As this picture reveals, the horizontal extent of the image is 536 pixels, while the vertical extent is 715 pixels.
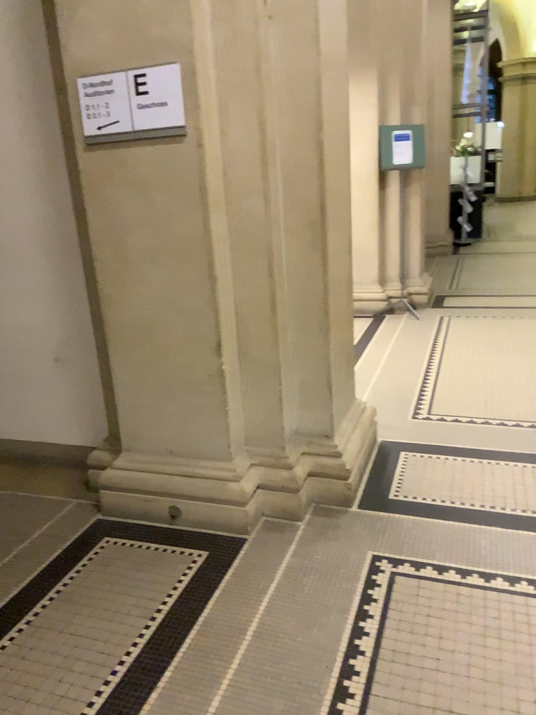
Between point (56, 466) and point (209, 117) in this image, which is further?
point (56, 466)

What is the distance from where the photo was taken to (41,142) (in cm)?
270

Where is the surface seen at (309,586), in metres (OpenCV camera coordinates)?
(0.15, 0.84, 2.10)

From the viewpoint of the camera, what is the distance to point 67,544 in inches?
96.3

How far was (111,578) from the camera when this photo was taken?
2.22 meters

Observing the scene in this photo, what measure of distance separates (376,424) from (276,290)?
132 cm

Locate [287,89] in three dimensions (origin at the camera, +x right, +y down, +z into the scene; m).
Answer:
(0.08, -0.99, 2.25)

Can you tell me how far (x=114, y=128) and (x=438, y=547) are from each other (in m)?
2.02

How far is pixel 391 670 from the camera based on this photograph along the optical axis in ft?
5.69

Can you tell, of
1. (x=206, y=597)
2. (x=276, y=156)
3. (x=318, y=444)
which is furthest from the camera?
(x=318, y=444)

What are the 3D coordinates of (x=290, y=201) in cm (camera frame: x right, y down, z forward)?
(9, -59, 235)

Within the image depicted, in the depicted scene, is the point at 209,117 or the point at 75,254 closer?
the point at 209,117

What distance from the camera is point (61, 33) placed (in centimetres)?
222

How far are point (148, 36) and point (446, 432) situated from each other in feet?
7.92

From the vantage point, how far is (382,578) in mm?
2127

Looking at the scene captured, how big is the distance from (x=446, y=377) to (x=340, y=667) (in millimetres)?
2676

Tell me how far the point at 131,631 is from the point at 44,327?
165 cm

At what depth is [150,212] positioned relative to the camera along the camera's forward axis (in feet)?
7.47

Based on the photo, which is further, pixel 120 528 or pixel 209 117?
pixel 120 528

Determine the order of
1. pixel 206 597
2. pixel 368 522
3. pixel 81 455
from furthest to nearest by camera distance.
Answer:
pixel 81 455 → pixel 368 522 → pixel 206 597

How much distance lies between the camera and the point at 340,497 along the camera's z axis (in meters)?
2.63

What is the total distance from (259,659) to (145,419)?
112cm

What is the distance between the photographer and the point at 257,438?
101 inches
